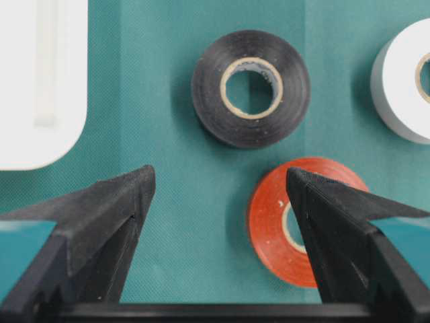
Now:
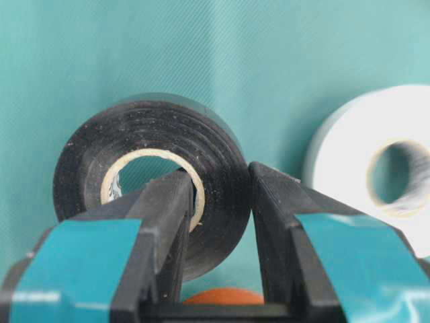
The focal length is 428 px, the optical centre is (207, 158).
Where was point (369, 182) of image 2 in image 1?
[421, 81]
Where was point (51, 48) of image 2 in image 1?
out of view
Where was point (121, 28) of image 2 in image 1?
out of view
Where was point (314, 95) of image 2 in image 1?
[376, 27]
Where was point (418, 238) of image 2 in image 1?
out of view
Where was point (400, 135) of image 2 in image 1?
out of view
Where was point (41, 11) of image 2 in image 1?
out of view
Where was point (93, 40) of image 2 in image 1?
out of view
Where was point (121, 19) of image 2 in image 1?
out of view
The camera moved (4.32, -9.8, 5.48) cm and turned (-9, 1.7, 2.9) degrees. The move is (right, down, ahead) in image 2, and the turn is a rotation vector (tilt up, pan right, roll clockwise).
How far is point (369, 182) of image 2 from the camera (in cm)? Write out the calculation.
In image 1: (421, 81)
Lens distortion: small
Corrected for the turn = (421, 81) rotated by (9, -1.7, -2.9) degrees = (408, 0)
Parallax in y = 0 - 182 = -182 px
Pixels from centre = 0 - 158 = -158 px
Depth = (focal length * move down - pixels from centre * move ahead) / parallax = (428 * (-9.8) - (-158) * 5.48) / (-182) = (-4194.4 - (-865.84)) / (-182) = -3328.56 / (-182) = 18.3 cm
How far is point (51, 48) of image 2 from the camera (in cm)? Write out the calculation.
In image 1: out of view, so can't triangulate
Depth by eye: about 18.4 cm
